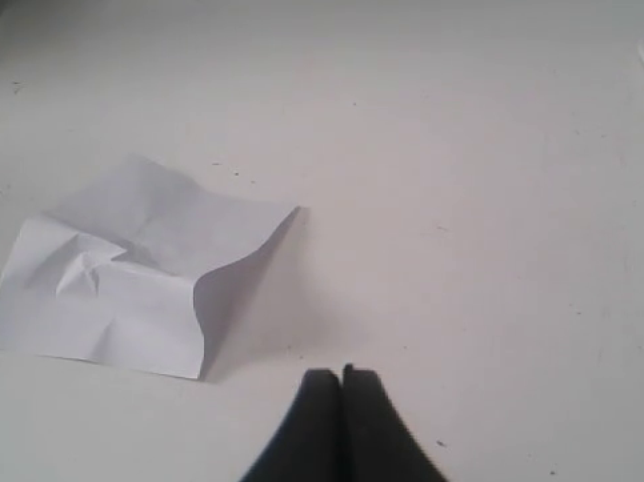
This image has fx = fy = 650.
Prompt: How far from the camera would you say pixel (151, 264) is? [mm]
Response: 298mm

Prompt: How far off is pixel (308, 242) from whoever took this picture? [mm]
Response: 334mm

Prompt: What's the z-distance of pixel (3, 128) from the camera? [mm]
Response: 418mm

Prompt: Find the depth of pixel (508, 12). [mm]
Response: 511mm

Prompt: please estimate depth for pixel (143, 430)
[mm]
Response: 262mm

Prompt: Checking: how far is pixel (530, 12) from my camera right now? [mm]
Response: 510mm

